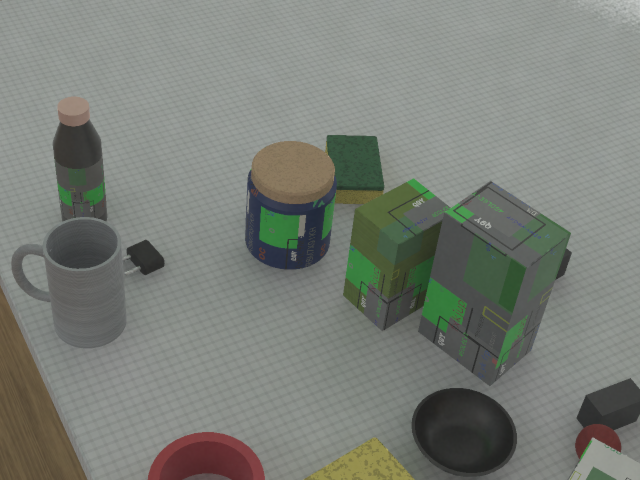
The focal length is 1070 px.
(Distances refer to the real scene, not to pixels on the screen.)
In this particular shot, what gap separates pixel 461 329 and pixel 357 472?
18.1 cm

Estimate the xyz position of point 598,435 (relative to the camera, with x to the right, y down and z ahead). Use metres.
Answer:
(0.244, 0.171, 0.932)

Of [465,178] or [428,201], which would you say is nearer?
[428,201]

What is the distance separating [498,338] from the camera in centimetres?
96.7

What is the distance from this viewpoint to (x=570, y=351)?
3.447 ft

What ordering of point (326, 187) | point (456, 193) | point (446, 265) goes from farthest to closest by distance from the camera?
point (456, 193) → point (326, 187) → point (446, 265)

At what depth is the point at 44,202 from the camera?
1.14 m

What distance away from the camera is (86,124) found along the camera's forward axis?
1036 mm

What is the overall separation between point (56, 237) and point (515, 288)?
1.363 ft

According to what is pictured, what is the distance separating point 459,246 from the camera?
3.104 ft

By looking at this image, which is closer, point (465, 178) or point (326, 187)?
point (326, 187)

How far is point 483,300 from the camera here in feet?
3.14

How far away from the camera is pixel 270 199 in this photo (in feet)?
3.40

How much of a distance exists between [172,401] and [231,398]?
5.4cm

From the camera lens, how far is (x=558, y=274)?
1.11 metres

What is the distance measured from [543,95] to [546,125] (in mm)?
62

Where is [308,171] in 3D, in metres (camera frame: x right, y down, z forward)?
(-0.011, -0.067, 1.049)
